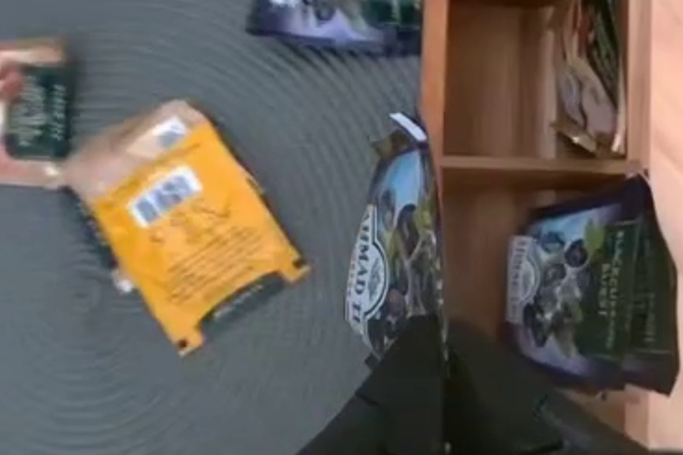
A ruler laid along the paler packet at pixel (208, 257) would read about 9.8 centimeters.
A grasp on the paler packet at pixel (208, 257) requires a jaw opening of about 6.7 centimeters.
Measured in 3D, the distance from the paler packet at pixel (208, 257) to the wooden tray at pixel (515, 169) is 13.0 centimeters.
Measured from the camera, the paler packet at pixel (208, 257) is 25.1 centimeters away.
